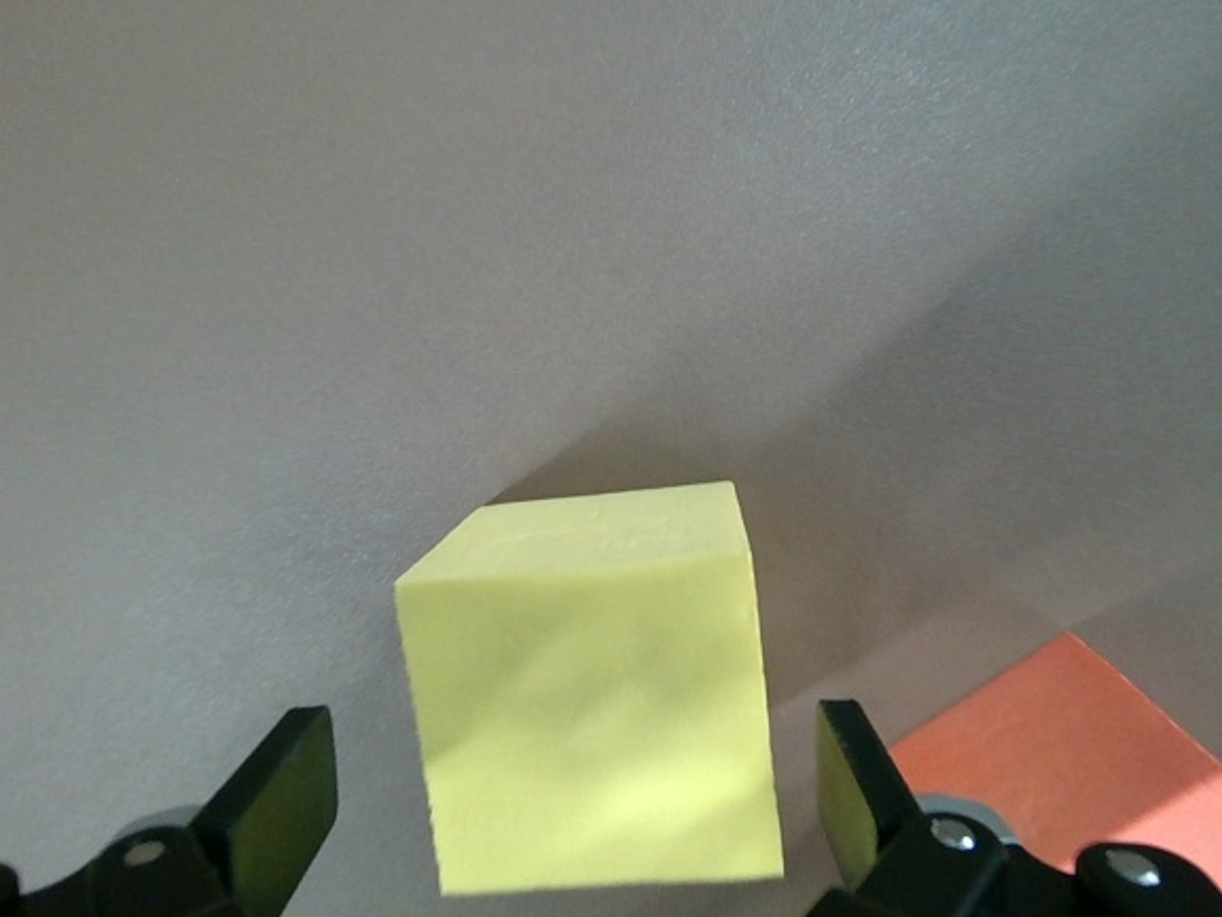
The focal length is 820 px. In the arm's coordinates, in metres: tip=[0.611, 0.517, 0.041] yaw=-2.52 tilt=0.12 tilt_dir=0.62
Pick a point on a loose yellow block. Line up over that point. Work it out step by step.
Loose yellow block: at (594, 682)
Where the gripper would land: (575, 718)
Error right in the picture ~ 0.008 m
Error up in the picture ~ 0.018 m
Picture right, in the arm's axes = (cos(yaw), sin(yaw)) = (cos(-2.52), sin(-2.52)) = (-0.813, -0.582)
Picture up, in the arm's axes = (-sin(yaw), cos(yaw)) = (0.582, -0.813)
Move = error right * picture right + error up * picture up = 0.008 * (-0.813, -0.582) + 0.018 * (0.582, -0.813) = (0.004, -0.019) m
Target = tip + move = (0.611, 0.517) + (0.004, -0.019) = (0.615, 0.498) m
Distance to move = sqrt(0.004**2 + (-0.019)**2) = 0.019 m
Lined up to begin with (within 0.02 m)? 0.019 < 0.02, so yes
